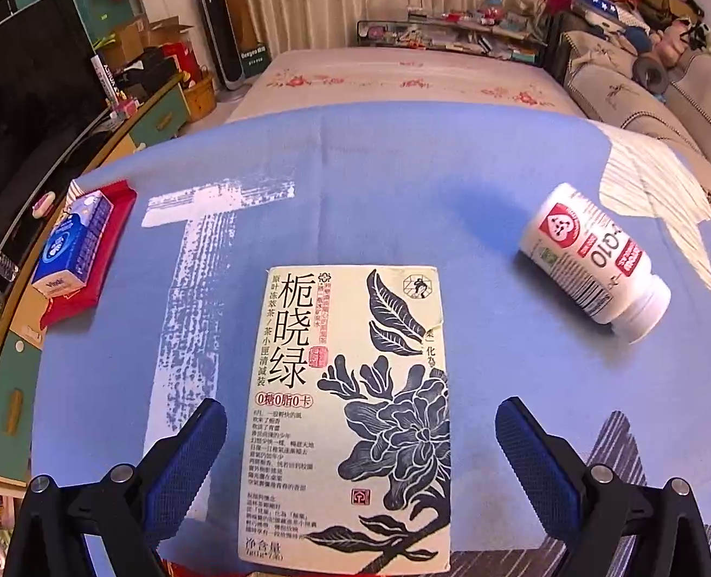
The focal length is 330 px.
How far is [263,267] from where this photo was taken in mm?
175

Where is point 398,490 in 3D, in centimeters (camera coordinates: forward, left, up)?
(9.0, -1.3, -6.3)

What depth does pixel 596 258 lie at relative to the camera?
12.3 cm

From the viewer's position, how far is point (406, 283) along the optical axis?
0.425ft

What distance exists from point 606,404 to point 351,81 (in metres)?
1.708

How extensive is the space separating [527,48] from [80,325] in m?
2.532

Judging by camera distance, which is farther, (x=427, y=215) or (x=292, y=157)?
(x=292, y=157)

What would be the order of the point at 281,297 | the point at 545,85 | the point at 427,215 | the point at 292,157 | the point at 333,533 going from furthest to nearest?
the point at 545,85 → the point at 292,157 → the point at 427,215 → the point at 281,297 → the point at 333,533

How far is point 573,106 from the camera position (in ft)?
4.340

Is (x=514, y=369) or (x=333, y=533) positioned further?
(x=514, y=369)

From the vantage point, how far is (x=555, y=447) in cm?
7.1

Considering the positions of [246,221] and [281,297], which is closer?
[281,297]

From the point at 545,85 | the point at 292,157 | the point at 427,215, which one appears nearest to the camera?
the point at 427,215

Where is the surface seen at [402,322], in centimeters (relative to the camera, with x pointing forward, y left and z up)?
(12.1, -1.7, -1.2)

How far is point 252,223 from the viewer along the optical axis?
7.56 inches

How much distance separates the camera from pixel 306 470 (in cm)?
9.4

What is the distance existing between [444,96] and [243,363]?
5.050 feet

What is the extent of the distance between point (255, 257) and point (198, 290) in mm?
37

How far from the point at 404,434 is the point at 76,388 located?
190mm

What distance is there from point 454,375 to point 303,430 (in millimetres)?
73

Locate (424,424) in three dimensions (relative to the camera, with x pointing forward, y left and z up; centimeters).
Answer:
(10.1, -2.3, -4.4)

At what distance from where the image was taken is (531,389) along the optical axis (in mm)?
133

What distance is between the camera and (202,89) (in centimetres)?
161.3
